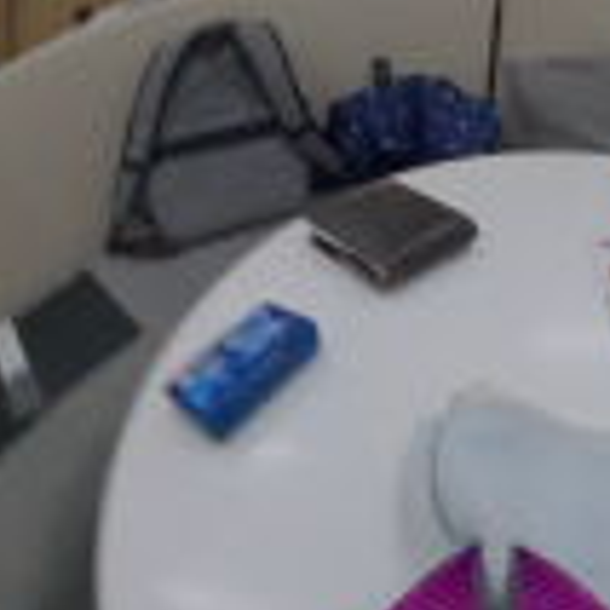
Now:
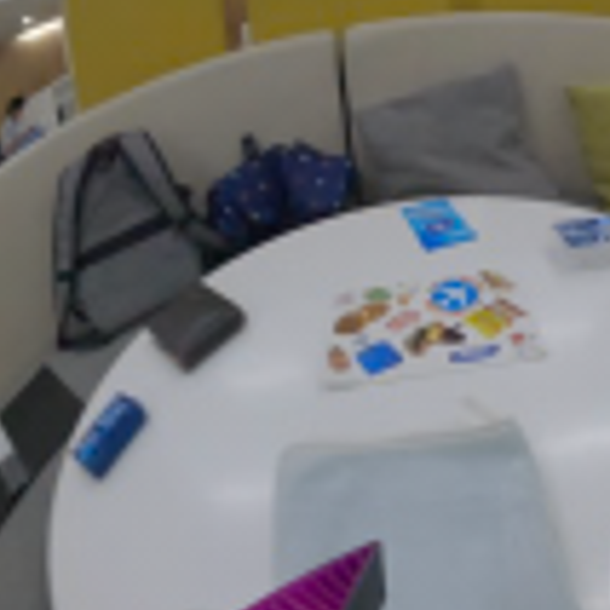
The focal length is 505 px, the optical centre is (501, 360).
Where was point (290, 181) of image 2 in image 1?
[428, 116]
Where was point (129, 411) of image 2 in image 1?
[292, 330]
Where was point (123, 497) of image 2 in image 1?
[283, 476]
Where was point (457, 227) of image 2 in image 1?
out of view
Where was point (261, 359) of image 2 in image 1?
[515, 295]
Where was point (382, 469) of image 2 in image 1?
out of view
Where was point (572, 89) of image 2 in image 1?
out of view
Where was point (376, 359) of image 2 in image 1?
out of view
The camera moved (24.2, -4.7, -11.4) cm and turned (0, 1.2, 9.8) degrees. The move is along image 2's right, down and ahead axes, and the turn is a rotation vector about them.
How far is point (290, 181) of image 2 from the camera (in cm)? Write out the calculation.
Match in image 1: (428, 116)
Lens distortion: too large to triangulate
Depth: about 105.1 cm
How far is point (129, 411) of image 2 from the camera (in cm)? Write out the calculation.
Match in image 1: (292, 330)
Lens distortion: too large to triangulate
Depth: about 40.2 cm
